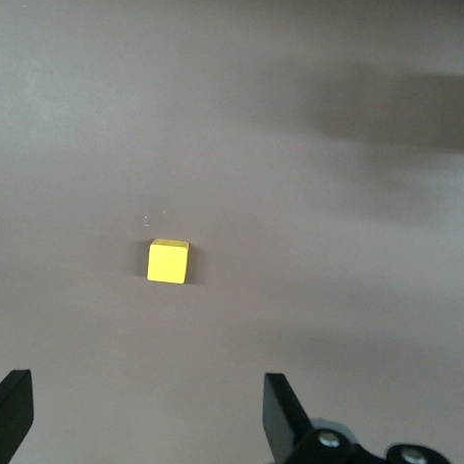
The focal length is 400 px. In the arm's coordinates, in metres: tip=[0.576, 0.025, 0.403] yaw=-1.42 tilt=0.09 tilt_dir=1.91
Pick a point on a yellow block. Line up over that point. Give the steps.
Yellow block: at (167, 255)
Spot straight below the gripper: (192, 242)
Error right in the picture ~ -0.031 m
Error up in the picture ~ -0.009 m
Picture right, in the arm's axes = (cos(yaw), sin(yaw)) = (cos(-1.42), sin(-1.42)) = (0.150, -0.989)
Picture up, in the arm's axes = (-sin(yaw), cos(yaw)) = (0.989, 0.150)
Move = error right * picture right + error up * picture up = -0.031 * (0.150, -0.989) + (-0.009) * (0.989, 0.150) = (-0.014, 0.029) m
Goal = tip + move = (0.576, 0.025) + (-0.014, 0.029) = (0.562, 0.054) m
Distance to move = sqrt((-0.014)**2 + 0.029**2) = 0.032 m
Lined up before moving (within 0.02 m)? 0.032 >= 0.02, so no
